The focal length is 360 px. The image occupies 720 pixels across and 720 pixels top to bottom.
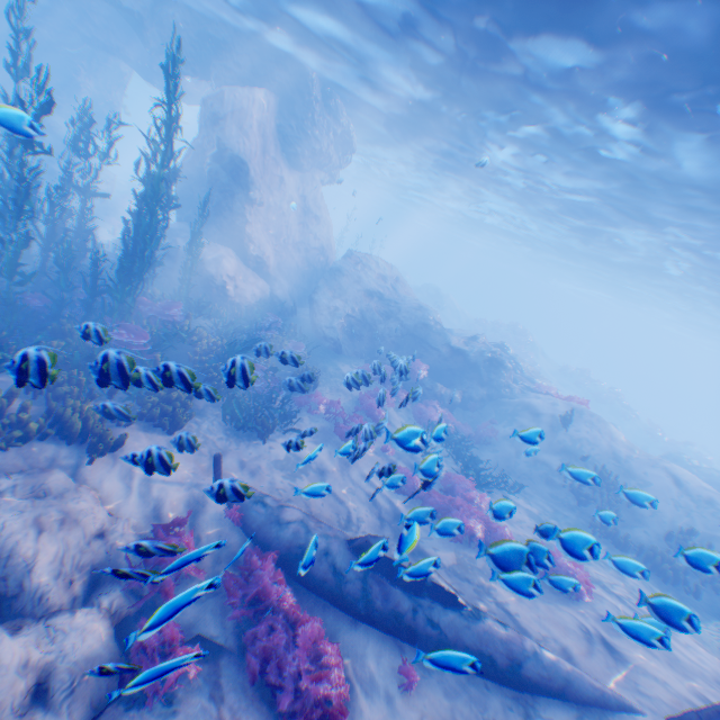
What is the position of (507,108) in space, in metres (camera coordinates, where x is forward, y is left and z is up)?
(13.62, -5.60, 9.51)

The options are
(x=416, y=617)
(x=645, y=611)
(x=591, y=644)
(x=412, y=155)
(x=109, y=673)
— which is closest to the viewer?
(x=109, y=673)

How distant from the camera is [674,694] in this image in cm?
616

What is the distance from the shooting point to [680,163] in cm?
1223

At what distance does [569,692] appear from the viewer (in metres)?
5.92

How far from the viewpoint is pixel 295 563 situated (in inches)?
284

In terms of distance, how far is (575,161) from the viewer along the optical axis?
15.5 metres

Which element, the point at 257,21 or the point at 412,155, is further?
the point at 412,155

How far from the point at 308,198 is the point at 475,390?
1476cm

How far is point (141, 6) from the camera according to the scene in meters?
16.9

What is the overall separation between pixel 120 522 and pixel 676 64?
50.6 feet

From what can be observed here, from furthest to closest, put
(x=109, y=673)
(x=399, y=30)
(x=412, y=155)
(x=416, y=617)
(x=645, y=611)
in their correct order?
(x=412, y=155) → (x=399, y=30) → (x=645, y=611) → (x=416, y=617) → (x=109, y=673)

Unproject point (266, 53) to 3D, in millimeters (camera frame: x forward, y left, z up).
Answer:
(17859, 4660, 15208)

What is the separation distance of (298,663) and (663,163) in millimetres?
17876

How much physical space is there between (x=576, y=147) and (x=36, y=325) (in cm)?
1989

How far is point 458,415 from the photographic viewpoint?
1831 cm

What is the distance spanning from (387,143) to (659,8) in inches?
800

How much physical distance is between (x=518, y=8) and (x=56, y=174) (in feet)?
89.4

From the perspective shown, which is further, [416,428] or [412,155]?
[412,155]

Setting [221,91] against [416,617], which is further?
[221,91]

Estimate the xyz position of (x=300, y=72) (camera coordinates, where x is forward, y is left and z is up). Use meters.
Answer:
(18.30, 3.00, 14.61)

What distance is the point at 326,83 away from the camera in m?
19.2

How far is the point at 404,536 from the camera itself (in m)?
3.72
